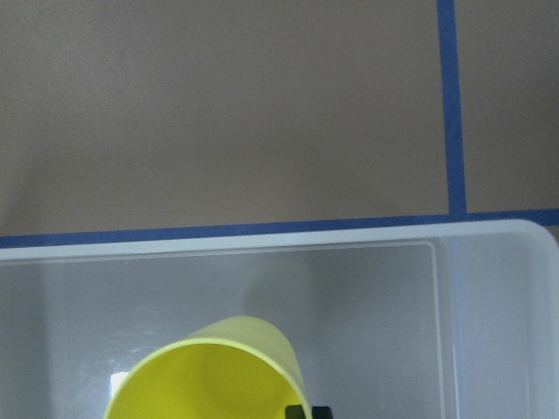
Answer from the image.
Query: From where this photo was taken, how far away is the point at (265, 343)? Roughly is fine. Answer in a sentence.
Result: Along the camera's viewing axis, the point at (265, 343) is 18 centimeters out.
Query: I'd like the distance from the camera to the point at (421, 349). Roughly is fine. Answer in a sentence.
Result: In this image, the depth of the point at (421, 349) is roughly 24 centimeters.
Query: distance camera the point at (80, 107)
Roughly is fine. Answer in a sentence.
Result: The depth at the point at (80, 107) is 26 centimeters.
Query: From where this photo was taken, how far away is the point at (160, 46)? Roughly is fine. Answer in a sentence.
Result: The photo places the point at (160, 46) at a depth of 25 centimeters.
